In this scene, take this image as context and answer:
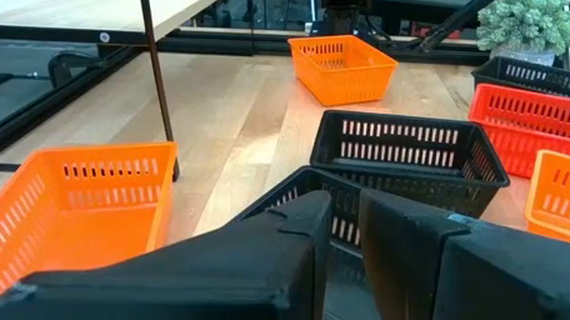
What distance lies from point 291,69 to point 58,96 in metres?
0.35

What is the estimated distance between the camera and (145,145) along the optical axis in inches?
13.73

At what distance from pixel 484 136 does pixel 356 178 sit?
0.434ft

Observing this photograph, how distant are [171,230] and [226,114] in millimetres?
223

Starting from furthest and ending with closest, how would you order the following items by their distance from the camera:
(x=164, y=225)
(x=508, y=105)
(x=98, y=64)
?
(x=98, y=64), (x=508, y=105), (x=164, y=225)

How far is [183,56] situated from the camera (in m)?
0.74

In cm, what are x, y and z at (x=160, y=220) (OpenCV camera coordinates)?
(-8.3, 4.0, 27.7)

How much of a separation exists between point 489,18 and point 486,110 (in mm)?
249

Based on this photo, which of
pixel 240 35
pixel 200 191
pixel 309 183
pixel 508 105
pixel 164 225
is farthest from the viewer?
pixel 240 35

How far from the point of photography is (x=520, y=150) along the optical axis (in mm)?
399

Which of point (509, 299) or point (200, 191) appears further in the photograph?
point (200, 191)

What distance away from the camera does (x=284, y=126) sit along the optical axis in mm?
500

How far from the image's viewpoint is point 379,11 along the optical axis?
3.308 ft

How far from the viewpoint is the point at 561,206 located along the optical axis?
0.34 metres

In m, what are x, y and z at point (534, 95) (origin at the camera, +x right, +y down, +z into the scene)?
(0.280, -0.072, 0.433)

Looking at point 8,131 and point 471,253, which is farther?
point 8,131

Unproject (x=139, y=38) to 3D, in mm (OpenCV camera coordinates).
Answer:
(-114, -96, 320)

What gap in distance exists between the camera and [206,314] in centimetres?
3.7

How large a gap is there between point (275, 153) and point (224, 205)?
0.332 ft

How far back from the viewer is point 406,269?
2.89 inches

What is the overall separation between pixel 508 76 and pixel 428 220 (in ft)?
2.01

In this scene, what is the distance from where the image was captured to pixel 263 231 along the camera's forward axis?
6.4 centimetres

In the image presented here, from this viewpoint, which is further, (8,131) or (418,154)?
(8,131)
